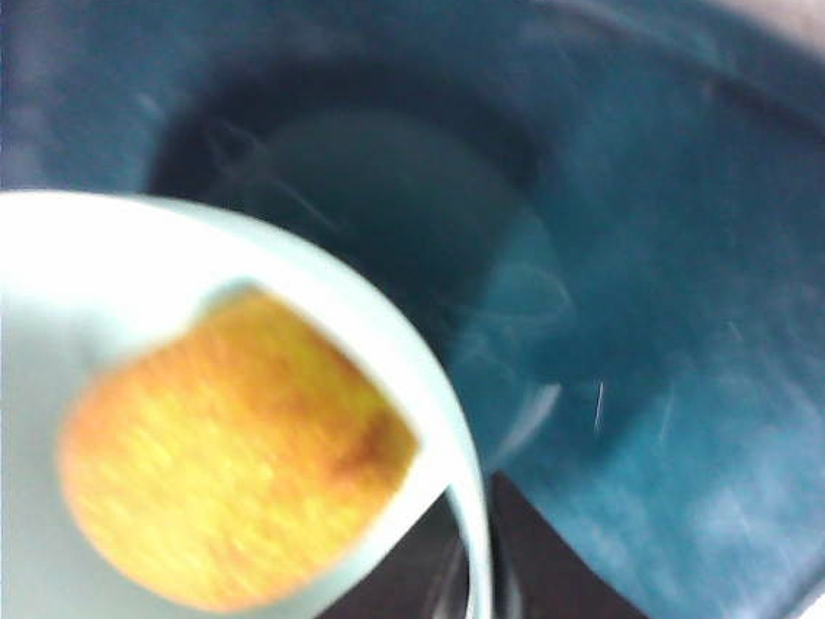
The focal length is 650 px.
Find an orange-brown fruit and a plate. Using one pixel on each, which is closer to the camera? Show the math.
Orange-brown fruit: pixel (233, 449), depth ~ 10.9 cm
Plate: pixel (87, 289), depth ~ 12.9 cm
Depths: 10.9 < 12.9
Closer to the camera: orange-brown fruit
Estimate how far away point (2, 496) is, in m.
0.134
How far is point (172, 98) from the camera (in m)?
0.135
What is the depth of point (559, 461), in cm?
15.0
